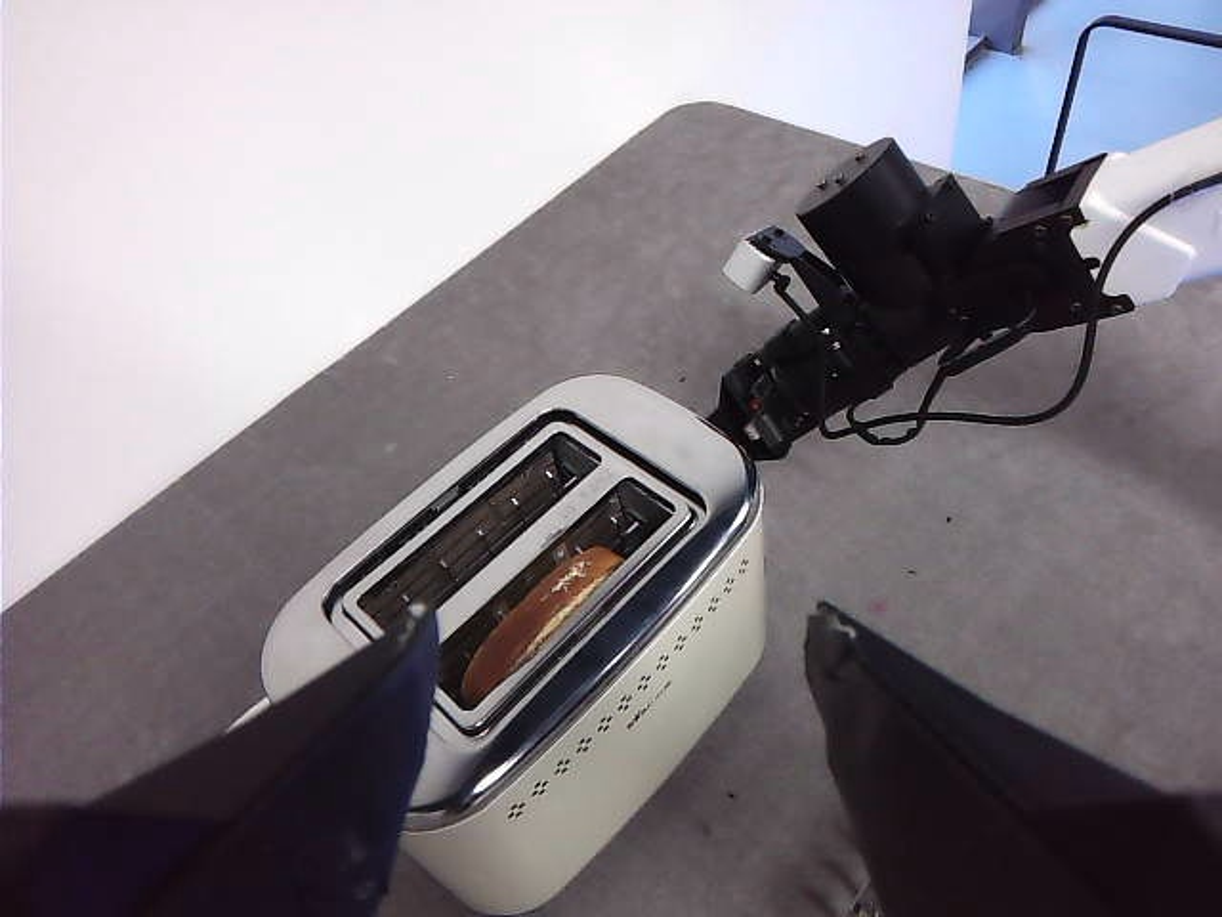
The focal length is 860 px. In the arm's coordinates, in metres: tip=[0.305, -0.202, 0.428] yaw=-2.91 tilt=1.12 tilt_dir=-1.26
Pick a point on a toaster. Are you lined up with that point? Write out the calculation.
Toaster: at (537, 768)
Where the gripper would land if it went straight down: below the picture
Error right in the picture ≈ -0.079 m
Error up in the picture ≈ 0.088 m
Picture right, in the arm's axes = (cos(yaw), sin(yaw)) = (cos(-2.91), sin(-2.91)) = (-0.973, -0.230)
Picture up, in the arm's axes = (-sin(yaw), cos(yaw)) = (0.230, -0.973)
Move = error right × picture right + error up × picture up = -0.079 × (-0.973, -0.230) + 0.088 × (0.230, -0.973) = (0.097, -0.067) m
Goal = tip + move = (0.305, -0.202) + (0.097, -0.067) = (0.402, -0.269) m
Distance to move = √(0.097² + (-0.067)²) = 0.118 m
Lined up (within 0.02 m)? 0.118 ≥ 0.02, so no
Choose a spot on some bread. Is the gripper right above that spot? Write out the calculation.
Bread: at (566, 587)
Where the gripper would land if it went straight down: below the picture
Error right in the picture ≈ -0.067 m
Error up in the picture ≈ 0.171 m
Picture right, in the arm's axes = (cos(yaw), sin(yaw)) = (cos(-2.91), sin(-2.91)) = (-0.973, -0.230)
Picture up, in the arm's axes = (-sin(yaw), cos(yaw)) = (0.230, -0.973)
Move = error right × picture right + error up × picture up = -0.067 × (-0.973, -0.230) + 0.171 × (0.230, -0.973) = (0.105, -0.151) m
Goal = tip + move = (0.305, -0.202) + (0.105, -0.151) = (0.410, -0.353) m
Distance to move = √(0.105² + (-0.151)²) = 0.184 m
Lined up (within 0.02 m)? 0.184 ≥ 0.02, so no
